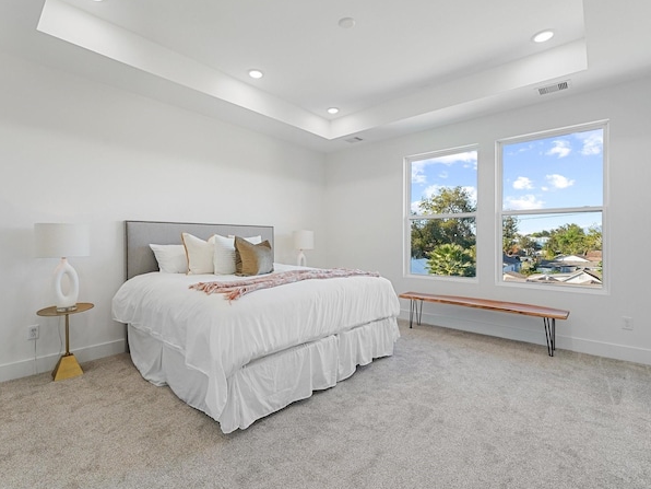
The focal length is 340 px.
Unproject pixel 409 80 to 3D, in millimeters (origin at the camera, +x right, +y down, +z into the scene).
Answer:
(909, -1788, 3722)

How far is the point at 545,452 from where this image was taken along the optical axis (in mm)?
1799

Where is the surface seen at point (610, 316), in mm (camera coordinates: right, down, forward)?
(2737, 695, 3302)

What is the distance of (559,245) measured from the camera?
3702 millimetres

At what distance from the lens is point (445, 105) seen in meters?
3.78

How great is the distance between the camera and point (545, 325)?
3398 mm

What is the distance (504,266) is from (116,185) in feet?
14.2

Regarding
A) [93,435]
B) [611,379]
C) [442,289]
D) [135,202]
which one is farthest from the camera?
[442,289]

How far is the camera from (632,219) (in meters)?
3.19

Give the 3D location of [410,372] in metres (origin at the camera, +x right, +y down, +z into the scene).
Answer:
(0.72, 1.09, 2.87)

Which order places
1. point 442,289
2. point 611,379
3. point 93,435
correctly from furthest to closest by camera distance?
point 442,289
point 611,379
point 93,435

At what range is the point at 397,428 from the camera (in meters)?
2.01

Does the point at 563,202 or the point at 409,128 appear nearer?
the point at 563,202

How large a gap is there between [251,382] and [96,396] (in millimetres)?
1237

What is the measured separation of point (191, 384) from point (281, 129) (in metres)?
3.33

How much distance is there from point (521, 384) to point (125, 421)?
281 cm

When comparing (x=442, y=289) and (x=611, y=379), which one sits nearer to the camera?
(x=611, y=379)

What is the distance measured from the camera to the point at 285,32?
2.86 m

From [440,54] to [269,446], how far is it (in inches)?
137

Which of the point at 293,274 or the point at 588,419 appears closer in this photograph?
the point at 588,419

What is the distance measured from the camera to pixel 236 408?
6.30ft

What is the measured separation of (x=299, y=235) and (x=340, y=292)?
217 centimetres

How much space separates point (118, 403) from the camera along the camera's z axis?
2.26 meters
